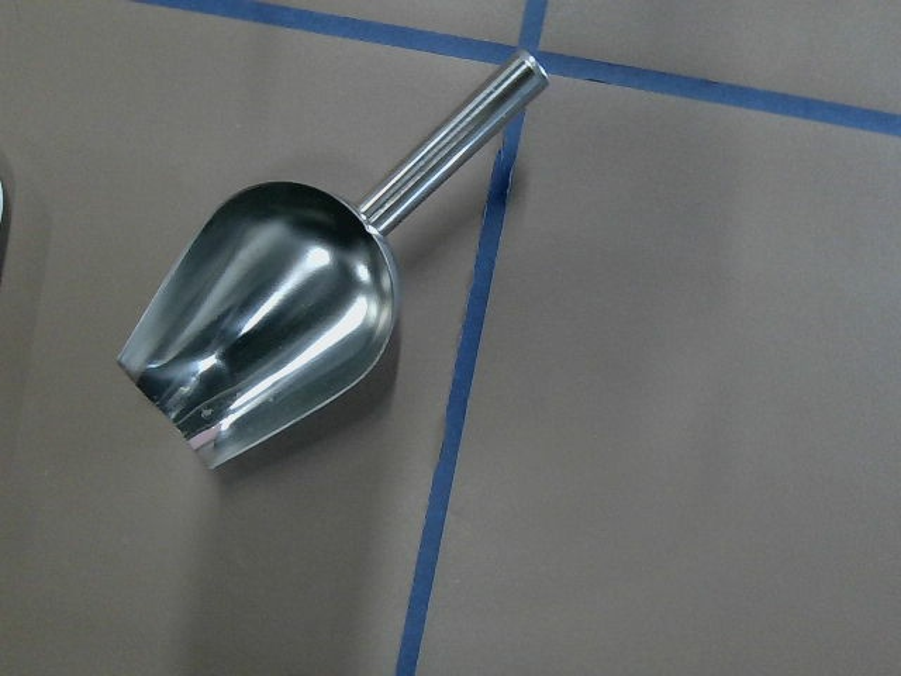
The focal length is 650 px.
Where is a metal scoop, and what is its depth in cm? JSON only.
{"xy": [269, 324], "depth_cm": 30.0}
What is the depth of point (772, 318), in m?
0.315
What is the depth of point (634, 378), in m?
0.319
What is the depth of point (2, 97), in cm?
32.6
